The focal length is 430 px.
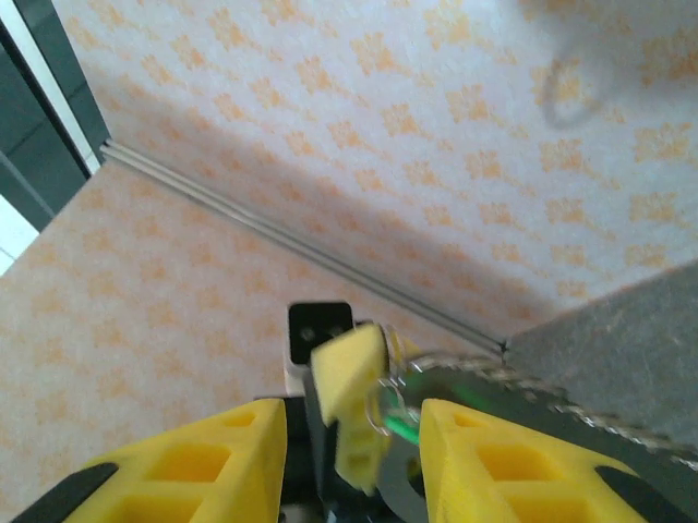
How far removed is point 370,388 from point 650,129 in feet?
1.40

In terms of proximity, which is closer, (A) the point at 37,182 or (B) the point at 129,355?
(B) the point at 129,355

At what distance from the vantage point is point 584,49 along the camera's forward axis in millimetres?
385

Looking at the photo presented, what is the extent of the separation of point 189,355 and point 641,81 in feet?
2.57

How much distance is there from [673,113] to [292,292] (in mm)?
683

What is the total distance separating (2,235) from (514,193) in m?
2.62

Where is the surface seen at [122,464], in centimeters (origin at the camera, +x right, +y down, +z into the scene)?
(-3.5, 3.1, 6.4)

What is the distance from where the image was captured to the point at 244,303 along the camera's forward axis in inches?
33.74

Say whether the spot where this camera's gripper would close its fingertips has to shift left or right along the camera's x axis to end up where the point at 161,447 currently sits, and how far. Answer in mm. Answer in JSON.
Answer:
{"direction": "left", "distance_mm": 32}

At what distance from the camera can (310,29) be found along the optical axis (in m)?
0.48

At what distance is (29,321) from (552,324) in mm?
931

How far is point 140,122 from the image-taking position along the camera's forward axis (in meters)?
0.80

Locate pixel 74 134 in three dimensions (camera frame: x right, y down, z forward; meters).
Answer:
(-1.522, -0.674, 2.305)

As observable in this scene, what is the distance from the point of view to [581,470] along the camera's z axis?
6.2cm

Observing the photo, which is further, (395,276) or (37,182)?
(37,182)

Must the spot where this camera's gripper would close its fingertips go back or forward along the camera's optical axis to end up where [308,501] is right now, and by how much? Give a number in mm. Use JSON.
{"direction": "forward", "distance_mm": 100}

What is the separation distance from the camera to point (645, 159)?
0.45m

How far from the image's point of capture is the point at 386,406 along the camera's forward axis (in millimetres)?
156

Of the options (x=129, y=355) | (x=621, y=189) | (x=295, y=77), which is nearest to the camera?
(x=621, y=189)

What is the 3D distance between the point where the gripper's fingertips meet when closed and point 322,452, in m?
0.09

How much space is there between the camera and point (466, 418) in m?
0.08

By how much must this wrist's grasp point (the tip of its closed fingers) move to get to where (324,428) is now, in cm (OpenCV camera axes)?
(-1.1, 3.0, 6.8)

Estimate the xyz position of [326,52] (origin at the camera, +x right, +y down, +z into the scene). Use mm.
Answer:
(-32, -243, 502)

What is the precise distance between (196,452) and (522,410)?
0.12 m

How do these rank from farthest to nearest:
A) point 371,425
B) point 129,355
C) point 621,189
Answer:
point 129,355
point 621,189
point 371,425

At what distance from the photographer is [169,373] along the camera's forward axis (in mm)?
775
